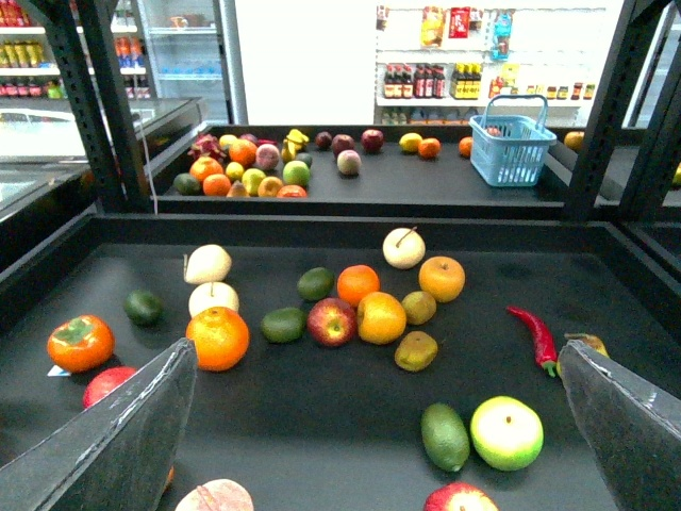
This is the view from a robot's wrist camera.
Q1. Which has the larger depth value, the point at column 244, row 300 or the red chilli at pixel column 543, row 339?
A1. The point at column 244, row 300.

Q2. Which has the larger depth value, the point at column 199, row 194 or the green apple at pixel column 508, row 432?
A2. The point at column 199, row 194.

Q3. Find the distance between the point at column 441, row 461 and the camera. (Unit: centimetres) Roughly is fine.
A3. 51 centimetres.

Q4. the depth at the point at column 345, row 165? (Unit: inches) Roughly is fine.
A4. 55 inches.

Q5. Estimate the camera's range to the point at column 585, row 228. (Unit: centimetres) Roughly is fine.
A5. 95 centimetres.

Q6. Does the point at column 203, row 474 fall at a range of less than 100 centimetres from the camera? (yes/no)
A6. Yes.

